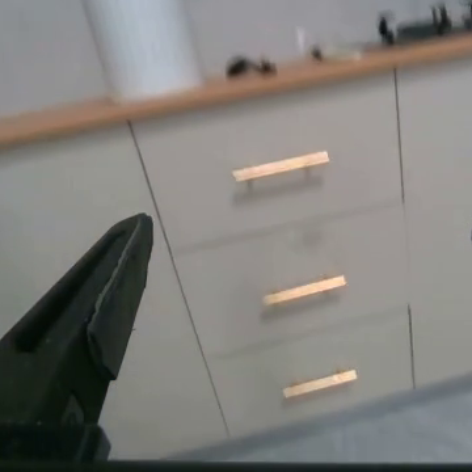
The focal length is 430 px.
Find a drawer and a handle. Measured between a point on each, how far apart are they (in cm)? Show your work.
Drawer: pixel (333, 119), depth ~ 70.2 cm
Handle: pixel (314, 159), depth ~ 71.5 cm
Gap across the image ~ 7.0 cm
Depth gap = 71.5 - 70.2 = 1.3 cm
Distance = sqrt(gap across the image**2 + depth gap**2) = sqrt(7.0**2 + 1.3**2) = 7.1 cm
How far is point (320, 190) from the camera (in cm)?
74.6
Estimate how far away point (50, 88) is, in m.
1.101
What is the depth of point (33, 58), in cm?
106.7
